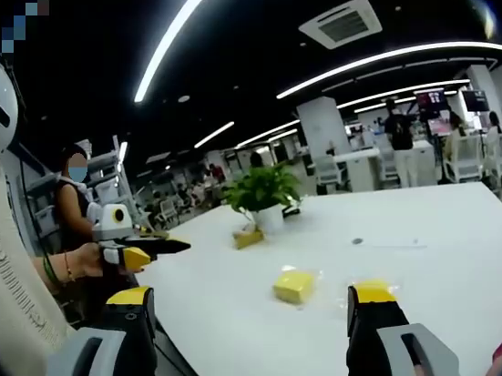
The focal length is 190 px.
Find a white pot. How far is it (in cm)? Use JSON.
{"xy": [268, 219], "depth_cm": 89.5}
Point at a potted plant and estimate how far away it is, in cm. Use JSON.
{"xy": [265, 189], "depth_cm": 85.9}
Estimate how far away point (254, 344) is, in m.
0.330
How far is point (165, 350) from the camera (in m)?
0.342
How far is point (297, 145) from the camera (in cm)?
576.3
